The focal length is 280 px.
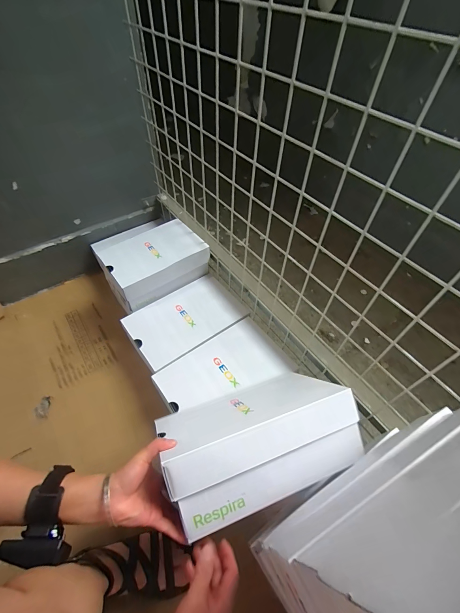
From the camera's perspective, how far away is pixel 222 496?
36.1 centimetres

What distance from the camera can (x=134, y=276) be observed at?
2.331 feet

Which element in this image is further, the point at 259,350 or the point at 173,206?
the point at 173,206

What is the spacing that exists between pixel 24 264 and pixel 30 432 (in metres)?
0.514

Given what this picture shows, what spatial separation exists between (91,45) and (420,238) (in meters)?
0.935

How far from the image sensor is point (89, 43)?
0.749 metres

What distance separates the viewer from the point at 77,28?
69.8 cm

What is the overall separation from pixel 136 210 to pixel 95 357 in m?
0.525

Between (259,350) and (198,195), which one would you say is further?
(198,195)

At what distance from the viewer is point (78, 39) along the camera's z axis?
73.0 centimetres

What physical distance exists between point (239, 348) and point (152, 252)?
359 millimetres

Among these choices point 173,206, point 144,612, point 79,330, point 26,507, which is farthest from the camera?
point 173,206

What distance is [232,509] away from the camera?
1.190 feet

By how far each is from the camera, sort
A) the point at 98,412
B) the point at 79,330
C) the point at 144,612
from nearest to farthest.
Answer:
the point at 144,612 → the point at 98,412 → the point at 79,330

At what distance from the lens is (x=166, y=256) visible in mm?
763

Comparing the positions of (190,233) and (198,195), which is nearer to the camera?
(198,195)

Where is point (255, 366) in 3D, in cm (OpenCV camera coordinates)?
(5.9, 14.3, 65.7)

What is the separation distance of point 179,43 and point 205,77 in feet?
0.282

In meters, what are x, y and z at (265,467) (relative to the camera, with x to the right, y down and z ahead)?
(0.048, 0.224, 0.379)

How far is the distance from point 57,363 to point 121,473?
1.868 feet

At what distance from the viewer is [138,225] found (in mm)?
1006

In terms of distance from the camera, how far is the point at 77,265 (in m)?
0.970

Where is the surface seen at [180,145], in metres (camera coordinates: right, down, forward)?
(-0.123, -0.390, 0.706)
